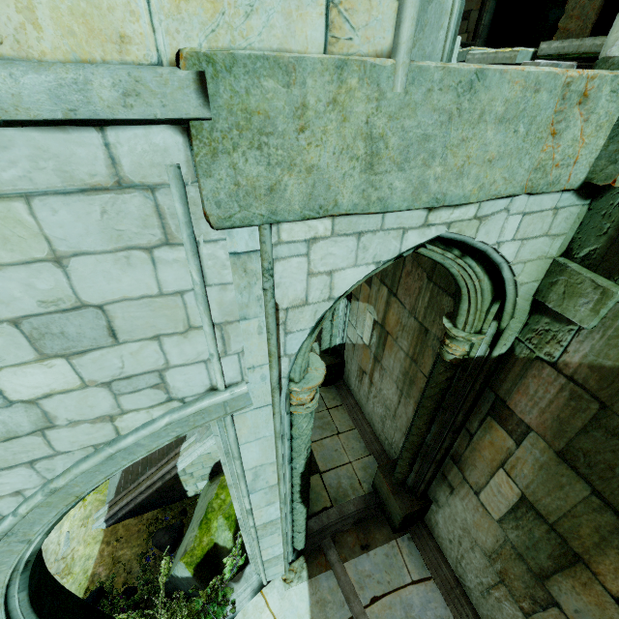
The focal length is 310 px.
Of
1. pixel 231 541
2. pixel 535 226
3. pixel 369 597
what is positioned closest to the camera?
pixel 535 226

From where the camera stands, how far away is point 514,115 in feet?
6.23

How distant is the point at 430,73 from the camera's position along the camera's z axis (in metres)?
1.60

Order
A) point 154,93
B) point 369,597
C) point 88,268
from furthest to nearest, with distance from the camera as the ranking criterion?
point 369,597 > point 88,268 > point 154,93

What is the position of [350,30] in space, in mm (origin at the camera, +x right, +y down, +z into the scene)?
(189, -1283, 1423)

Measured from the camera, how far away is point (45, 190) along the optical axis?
1.37 metres

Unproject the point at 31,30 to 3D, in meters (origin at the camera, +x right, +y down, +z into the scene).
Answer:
(-0.99, -0.99, 1.10)

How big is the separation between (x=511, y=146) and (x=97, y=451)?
3.64 m

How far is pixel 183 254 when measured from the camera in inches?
68.0

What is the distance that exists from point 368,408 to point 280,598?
167 inches

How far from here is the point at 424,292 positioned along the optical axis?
520 cm

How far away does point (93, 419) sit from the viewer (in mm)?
2180

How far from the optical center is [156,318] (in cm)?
190

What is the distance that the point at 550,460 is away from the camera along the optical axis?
11.9 feet

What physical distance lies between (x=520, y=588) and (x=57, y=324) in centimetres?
647

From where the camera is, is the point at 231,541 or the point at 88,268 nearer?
the point at 88,268

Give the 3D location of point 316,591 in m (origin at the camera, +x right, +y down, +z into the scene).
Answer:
(0.14, 5.29, 5.81)

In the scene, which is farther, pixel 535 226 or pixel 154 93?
pixel 535 226

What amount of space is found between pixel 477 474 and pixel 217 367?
4681mm

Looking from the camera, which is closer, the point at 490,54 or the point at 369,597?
the point at 490,54

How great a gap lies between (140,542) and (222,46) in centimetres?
1211

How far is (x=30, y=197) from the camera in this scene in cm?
136

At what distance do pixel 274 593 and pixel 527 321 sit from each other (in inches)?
254
